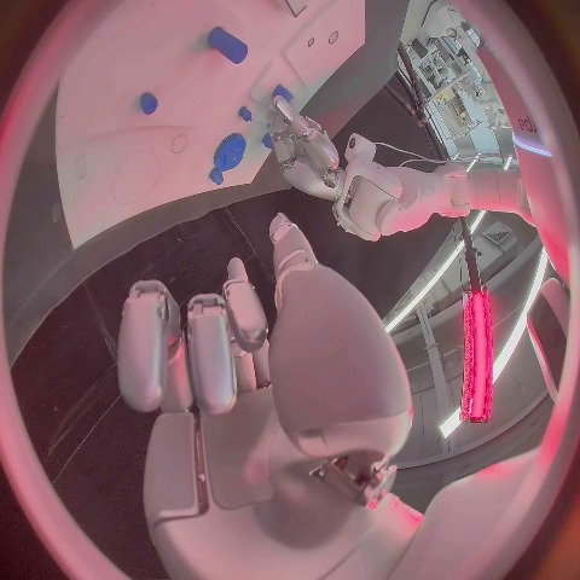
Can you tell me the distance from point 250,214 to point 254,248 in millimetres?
163

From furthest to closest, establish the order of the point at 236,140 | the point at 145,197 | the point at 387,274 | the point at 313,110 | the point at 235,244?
the point at 387,274 > the point at 235,244 > the point at 313,110 > the point at 236,140 > the point at 145,197

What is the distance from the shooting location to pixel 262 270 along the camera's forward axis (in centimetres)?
96.3

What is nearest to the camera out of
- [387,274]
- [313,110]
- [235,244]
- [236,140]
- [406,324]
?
[236,140]

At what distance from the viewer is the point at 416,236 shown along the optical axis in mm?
994

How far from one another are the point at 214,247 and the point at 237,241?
14.2 cm

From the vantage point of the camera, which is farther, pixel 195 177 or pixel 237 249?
pixel 237 249

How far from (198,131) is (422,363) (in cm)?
322.2

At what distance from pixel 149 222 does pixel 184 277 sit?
53.1 centimetres

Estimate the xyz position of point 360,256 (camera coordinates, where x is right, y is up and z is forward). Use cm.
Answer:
(52.3, 18.1, 104.1)

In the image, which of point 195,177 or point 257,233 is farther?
point 257,233

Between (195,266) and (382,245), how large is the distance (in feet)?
3.837

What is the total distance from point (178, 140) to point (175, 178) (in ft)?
0.181

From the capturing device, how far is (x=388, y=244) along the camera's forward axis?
1.015 m

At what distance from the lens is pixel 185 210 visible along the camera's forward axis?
0.875 ft

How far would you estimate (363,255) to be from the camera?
1038 millimetres

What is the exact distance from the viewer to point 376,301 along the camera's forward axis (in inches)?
44.93

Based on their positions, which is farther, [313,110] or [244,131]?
[313,110]

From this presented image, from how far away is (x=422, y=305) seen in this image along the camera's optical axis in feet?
7.529

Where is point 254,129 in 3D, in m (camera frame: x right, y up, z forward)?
(-0.054, 0.232, 0.238)

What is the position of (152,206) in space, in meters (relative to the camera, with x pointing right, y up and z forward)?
(-0.195, 0.099, 0.183)

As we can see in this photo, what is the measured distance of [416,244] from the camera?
1.014 m

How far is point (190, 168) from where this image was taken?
0.647 feet
